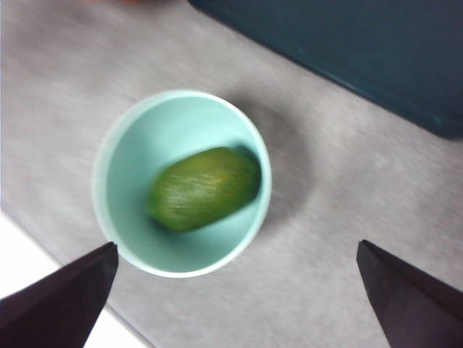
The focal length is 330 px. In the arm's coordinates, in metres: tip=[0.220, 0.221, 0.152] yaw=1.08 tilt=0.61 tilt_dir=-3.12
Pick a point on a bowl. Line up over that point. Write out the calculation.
Bowl: pixel (174, 125)
Spot straight below the gripper: (293, 238)
Offset right in the image ≈ -0.080 m
Offset up in the image ≈ 0.081 m
Image right, in the arm's axes = (cos(yaw), sin(yaw)) = (cos(1.08), sin(1.08)) = (0.471, 0.882)
Image up, in the arm's axes = (-sin(yaw), cos(yaw)) = (-0.882, 0.471)
Move = offset right × image right + offset up × image up = -0.080 × (0.471, 0.882) + 0.081 × (-0.882, 0.471) = (-0.109, -0.032) m
New position = tip + move = (0.220, 0.221) + (-0.109, -0.032) = (0.111, 0.189) m
Length of the move = √((-0.109)² + (-0.032)²) = 0.114 m
Lined up before the move (within 0.02 m)? 0.114 ≥ 0.02, so no
